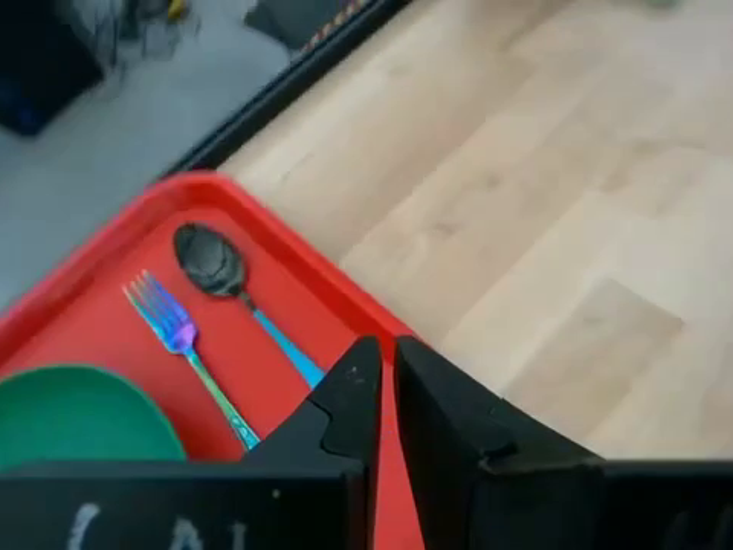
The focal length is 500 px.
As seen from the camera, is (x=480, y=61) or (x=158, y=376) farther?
(x=480, y=61)

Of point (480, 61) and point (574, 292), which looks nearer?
point (574, 292)

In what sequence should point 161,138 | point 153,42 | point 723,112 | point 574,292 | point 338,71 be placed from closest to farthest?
point 574,292 < point 723,112 < point 338,71 < point 161,138 < point 153,42

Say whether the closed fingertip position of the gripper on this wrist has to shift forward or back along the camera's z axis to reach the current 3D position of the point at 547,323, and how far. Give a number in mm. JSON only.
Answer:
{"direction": "forward", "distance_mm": 190}

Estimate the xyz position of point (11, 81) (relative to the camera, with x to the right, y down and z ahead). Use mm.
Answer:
(-1475, -803, 1969)

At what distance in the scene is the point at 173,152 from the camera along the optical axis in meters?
1.771

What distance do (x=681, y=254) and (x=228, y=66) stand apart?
197.2 centimetres

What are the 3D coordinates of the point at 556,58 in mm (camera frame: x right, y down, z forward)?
(150, -171, 399)

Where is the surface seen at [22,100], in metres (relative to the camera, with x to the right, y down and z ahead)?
(-1.470, -0.747, 2.027)

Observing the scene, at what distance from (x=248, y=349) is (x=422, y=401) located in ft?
0.894

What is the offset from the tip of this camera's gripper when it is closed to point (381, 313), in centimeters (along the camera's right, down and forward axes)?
(0.4, 0.4, 19.5)

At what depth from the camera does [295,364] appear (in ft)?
1.060

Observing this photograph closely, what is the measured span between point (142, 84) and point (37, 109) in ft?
1.664

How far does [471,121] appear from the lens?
0.389m

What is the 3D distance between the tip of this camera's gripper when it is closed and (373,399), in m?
0.035

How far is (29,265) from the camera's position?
5.455 feet

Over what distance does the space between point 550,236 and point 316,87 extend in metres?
0.253

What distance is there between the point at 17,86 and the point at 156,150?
77.7 cm

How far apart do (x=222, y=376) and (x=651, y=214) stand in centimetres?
29.7

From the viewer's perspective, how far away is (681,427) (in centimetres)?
25.8

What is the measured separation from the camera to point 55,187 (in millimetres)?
1844

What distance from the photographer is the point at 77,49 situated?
2051mm

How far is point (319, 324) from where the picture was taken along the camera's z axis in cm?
33.3

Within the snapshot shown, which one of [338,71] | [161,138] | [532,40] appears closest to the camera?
[532,40]

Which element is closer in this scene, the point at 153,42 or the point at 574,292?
the point at 574,292

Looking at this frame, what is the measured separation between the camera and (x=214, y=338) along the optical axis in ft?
1.142

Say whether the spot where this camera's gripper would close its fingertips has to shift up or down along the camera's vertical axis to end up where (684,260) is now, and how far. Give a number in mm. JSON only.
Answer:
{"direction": "up", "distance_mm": 29}
